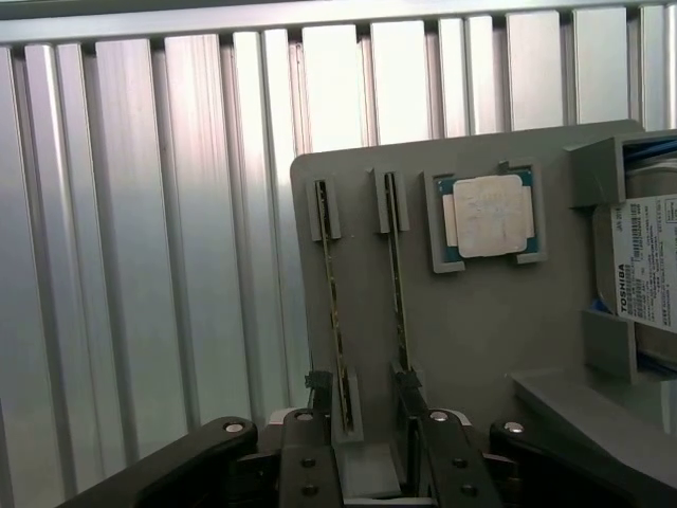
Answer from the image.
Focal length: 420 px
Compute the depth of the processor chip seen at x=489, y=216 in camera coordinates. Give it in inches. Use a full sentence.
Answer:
Looking through the camera, the processor chip seen at x=489, y=216 is about 8.9 in away.
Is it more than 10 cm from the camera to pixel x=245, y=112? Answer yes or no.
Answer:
Yes.
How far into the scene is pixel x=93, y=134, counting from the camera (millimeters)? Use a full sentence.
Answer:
The estimated depth of pixel x=93, y=134 from the camera is 244 mm.
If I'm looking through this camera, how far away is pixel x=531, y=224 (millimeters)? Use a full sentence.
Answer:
From where the picture was taken, pixel x=531, y=224 is about 229 mm away.
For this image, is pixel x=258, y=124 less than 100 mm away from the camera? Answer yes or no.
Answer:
No.
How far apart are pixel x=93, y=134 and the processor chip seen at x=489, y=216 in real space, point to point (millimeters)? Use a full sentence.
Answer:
A straight line from pixel x=93, y=134 to the processor chip seen at x=489, y=216 would be 233 mm long.
